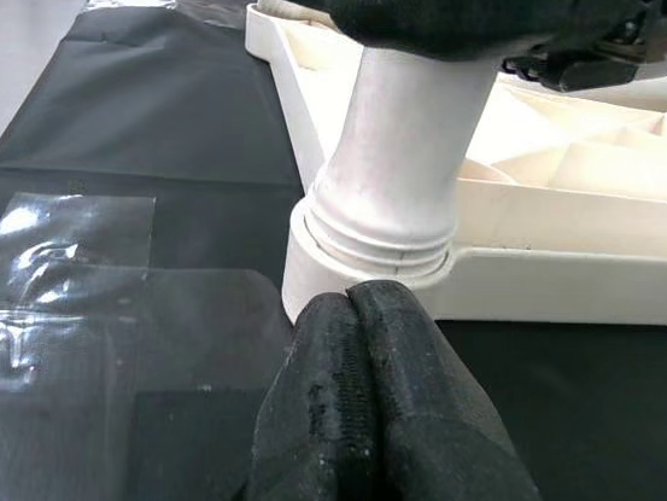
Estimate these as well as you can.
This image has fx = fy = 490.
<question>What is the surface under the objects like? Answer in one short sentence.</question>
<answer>It is a flat surface with a dark, black covering that has clear, shiny plastic or tape on its left side.</answer>
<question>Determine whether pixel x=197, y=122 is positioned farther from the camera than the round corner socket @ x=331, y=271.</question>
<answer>yep</answer>
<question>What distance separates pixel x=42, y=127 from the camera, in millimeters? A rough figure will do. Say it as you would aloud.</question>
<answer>two hundred seventy-one millimetres</answer>
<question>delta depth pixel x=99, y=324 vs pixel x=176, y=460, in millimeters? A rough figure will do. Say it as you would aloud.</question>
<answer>thirty-one millimetres</answer>
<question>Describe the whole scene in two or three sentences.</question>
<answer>A white plastic leg-like post stands in the rounded corner of a cream-coloured plastic piece with ribs across it. Black gripper fingers reach in from the bottom of the photo, and another dark object, which looks like part of a robot, is at the top of the post. The surface underneath is covered in black material, with shiny clear plastic on the left.</answer>
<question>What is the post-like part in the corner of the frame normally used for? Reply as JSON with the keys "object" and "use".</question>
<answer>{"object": "white leg-like post", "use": "supporting a piece of furniture, such as a small plastic table or stool"}</answer>
